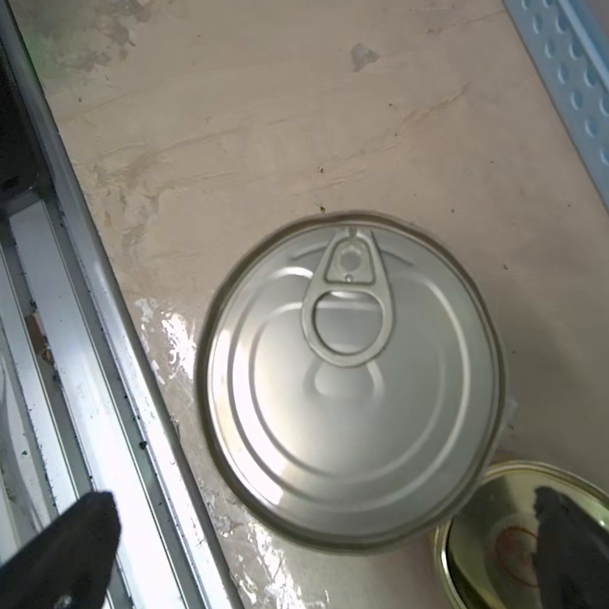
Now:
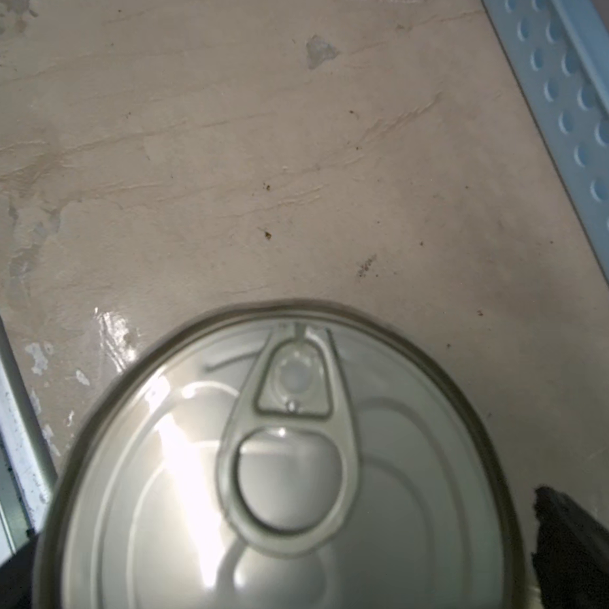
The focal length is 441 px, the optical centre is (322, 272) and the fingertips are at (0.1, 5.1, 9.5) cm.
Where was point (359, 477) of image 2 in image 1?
[394, 318]
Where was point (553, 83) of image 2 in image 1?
[564, 67]
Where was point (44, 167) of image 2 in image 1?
[145, 163]
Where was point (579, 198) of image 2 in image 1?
[592, 165]
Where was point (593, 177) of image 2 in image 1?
[601, 144]
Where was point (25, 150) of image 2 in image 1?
[130, 151]
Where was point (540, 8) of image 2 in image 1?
[549, 4]
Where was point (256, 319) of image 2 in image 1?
[323, 227]
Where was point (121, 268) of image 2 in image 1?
[206, 239]
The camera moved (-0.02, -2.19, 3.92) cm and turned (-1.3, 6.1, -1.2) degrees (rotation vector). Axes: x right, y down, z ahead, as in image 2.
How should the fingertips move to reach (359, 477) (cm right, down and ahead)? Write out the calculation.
In image 1: (394, 318)
Lens distortion: small
With the camera's turn undone = (394, 318) rotated by (1.3, -6.1, 1.2) degrees = (345, 308)
Parallax in y = 308 - 477 = -169 px
Pixels from centre = 308 - 272 = 36 px
Depth = (focal length * move down - pixels from centre * move ahead) / parallax = (441 * (-2.19) - 36 * 3.92) / (-169) = (-965.79 - 141.12) / (-169) = -1106.91 / (-169) = 6.5 cm
Right of the camera ~ 0.6 cm
Down from the camera ~ 2.8 cm
Offset = (right, down, depth) - fingertips = (0.6, 2.8, 6.5) - (0.1, 5.1, 9.5) = (0.5, -2.3, -3.0) cm
Between the fingers? no
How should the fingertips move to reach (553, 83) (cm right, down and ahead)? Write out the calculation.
In image 1: (564, 67)
Lens distortion: small
With the camera's turn undone = (564, 67) rotated by (1.3, -6.1, 1.2) degrees = (512, 70)
Parallax in x = 512 - 553 = -41 px
Pixels from centre = 512 - 322 = 190 px
Depth = (focal length * move right - pixels from centre * move ahead) / parallax = (441 * (-0.02) - 190 * 3.92) / (-41) = (-8.82 - 744.8) / (-41) = -753.62 / (-41) = 18.4 cm
Right of the camera ~ 9.6 cm
Down from the camera ~ -7.4 cm
Offset = (right, down, depth) - fingertips = (9.6, -7.4, 18.4) - (0.1, 5.1, 9.5) = (9.5, -12.5, 8.9) cm
Between the fingers? no
